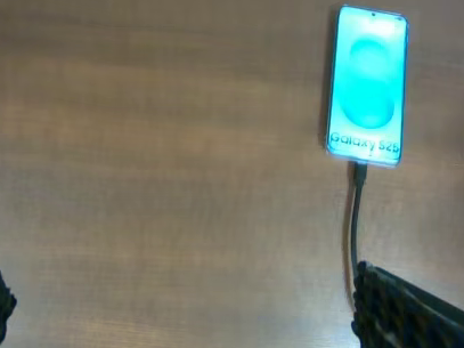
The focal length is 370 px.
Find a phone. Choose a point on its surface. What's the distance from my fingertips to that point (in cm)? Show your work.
Where the fingertips would meet: at (182, 287), depth ≈ 9.5 cm
Phone: at (371, 40), depth ≈ 35.0 cm
Forward = object depth − fingertip depth = 35.0 − 9.5 = 25.5 cm
Right of the fingertips ≈ 17.7 cm
Down from the fingertips ≈ -14.4 cm
Total distance = √(forward² + right² + down²) = √(25.5² + 17.7² + (-14.4)²) = 34.2 cm
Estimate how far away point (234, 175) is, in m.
0.321
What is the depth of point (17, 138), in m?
0.311
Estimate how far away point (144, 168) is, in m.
0.315
